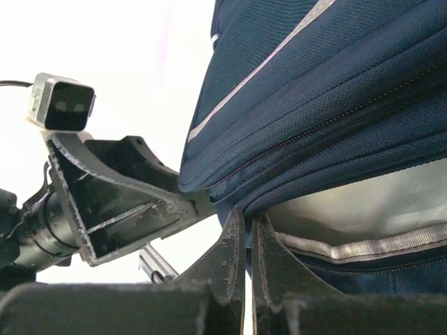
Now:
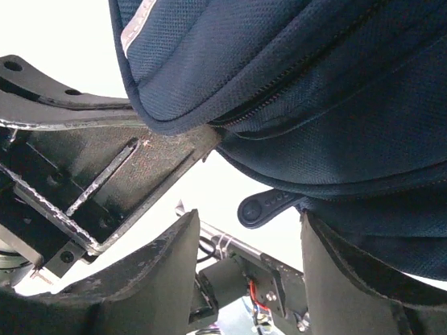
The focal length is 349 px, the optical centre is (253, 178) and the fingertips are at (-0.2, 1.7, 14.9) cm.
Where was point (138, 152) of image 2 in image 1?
[147, 210]
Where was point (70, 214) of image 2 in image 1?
[89, 232]
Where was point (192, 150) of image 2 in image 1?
[178, 219]
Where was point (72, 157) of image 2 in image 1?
[108, 200]
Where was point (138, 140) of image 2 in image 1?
[151, 203]
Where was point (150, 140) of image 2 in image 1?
[157, 206]
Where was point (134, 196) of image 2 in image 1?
[131, 236]
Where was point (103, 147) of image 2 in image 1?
[128, 201]
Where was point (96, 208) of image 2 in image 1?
[105, 236]
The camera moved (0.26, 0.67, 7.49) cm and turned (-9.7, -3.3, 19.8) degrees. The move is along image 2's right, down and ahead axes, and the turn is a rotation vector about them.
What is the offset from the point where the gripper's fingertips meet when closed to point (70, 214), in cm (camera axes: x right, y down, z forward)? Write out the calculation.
Match in image 1: (89, 232)
Lens distortion: small
Corrected for the turn = (89, 232) rotated by (9.7, 3.3, -19.8) degrees = (133, 219)
Disparity in x = 133 - 70 = 63 px
Pixels from centre = 133 - 253 = -120 px
Depth = (focal length * move right - pixels from centre * move ahead) / disparity = (349 * 0.26 - (-120) * 7.49) / 63 = (90.74 - (-898.8)) / 63 = 989.54 / 63 = 15.7 cm
Right of the camera = (x - centre x) * depth / focal length = (70 - 253) * 15.7 / 349 = -8.2 cm
Down from the camera = (y - centre y) * depth / focal length = (214 - 178) * 15.7 / 349 = 1.6 cm
Offset = (right, down, depth) - fingertips = (-8.2, 1.6, 15.7) - (-0.2, 1.7, 14.9) = (-8.0, -0.1, 0.8) cm
Would closing now pinch that exact spot? no
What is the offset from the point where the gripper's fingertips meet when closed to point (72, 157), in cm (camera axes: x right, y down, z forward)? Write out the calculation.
Match in image 1: (108, 200)
Lens distortion: small
Corrected for the turn = (108, 200) rotated by (9.7, 3.3, -19.8) degrees = (137, 185)
Disparity in x = 137 - 72 = 65 px
Pixels from centre = 137 - 253 = -116 px
Depth = (focal length * move right - pixels from centre * move ahead) / disparity = (349 * 0.26 - (-116) * 7.49) / 65 = (90.74 - (-868.84)) / 65 = 959.58 / 65 = 14.8 cm
Right of the camera = (x - centre x) * depth / focal length = (72 - 253) * 14.8 / 349 = -7.7 cm
Down from the camera = (y - centre y) * depth / focal length = (157 - 178) * 14.8 / 349 = -0.9 cm
Offset = (right, down, depth) - fingertips = (-7.7, -0.9, 14.8) - (-0.2, 1.7, 14.9) = (-7.5, -2.6, -0.1) cm
Would closing now pinch that exact spot? no
